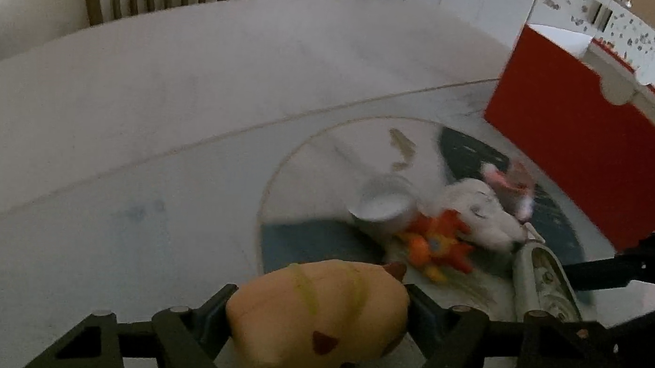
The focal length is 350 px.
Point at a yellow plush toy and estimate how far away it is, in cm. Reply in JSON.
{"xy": [301, 321], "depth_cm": 10.9}
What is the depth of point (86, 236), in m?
0.171
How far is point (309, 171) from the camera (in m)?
0.230
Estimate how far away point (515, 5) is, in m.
1.616
